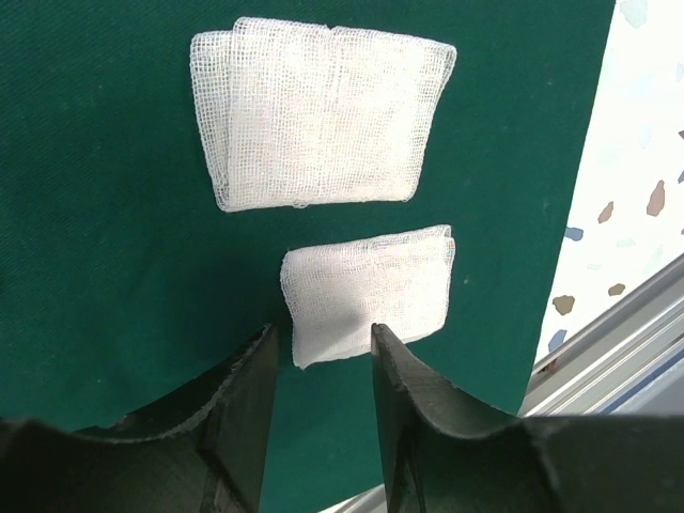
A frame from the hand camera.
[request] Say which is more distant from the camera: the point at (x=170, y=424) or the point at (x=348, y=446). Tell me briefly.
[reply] The point at (x=348, y=446) is deeper.
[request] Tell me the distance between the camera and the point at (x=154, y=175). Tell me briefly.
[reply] 11.1 centimeters.
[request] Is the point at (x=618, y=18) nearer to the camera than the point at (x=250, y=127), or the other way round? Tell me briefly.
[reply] It's the point at (x=250, y=127).
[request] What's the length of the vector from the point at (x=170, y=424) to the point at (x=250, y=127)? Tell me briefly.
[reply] 7.9 centimeters or so.
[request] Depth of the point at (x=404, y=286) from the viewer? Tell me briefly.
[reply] I'd say 16.2 centimeters.
